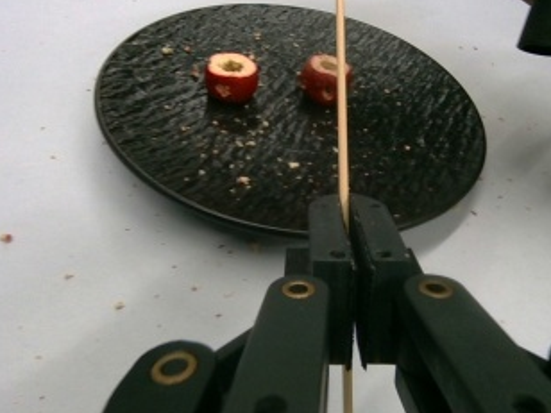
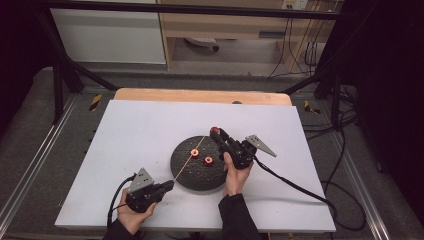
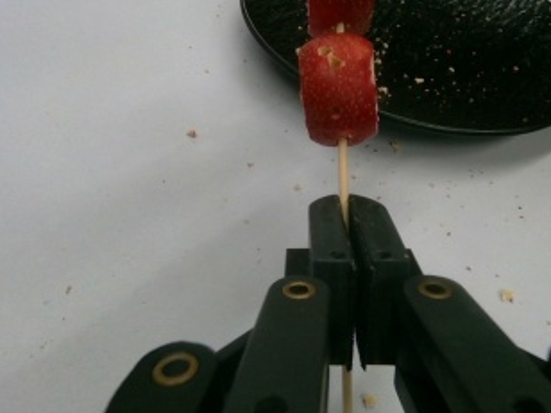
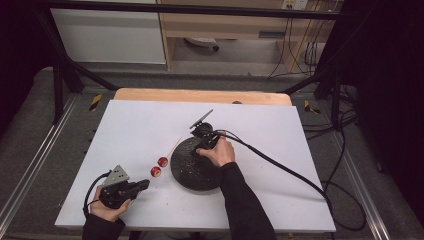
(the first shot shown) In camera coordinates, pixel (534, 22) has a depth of 16.7 cm.
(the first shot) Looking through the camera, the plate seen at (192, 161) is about 17.9 cm away.
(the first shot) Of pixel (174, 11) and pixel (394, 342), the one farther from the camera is pixel (174, 11).
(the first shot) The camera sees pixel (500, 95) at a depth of 27.8 cm.
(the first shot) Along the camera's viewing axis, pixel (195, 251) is 16.5 cm out.
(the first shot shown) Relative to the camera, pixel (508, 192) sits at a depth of 20.9 cm.
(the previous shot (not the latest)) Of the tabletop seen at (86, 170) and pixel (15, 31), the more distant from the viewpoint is pixel (15, 31).
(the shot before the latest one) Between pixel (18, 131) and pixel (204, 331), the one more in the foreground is pixel (204, 331).
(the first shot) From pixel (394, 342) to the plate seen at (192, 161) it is 13.1 cm.
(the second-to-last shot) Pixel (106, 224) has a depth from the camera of 15.4 cm.
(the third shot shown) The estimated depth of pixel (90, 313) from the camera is 13.4 cm.
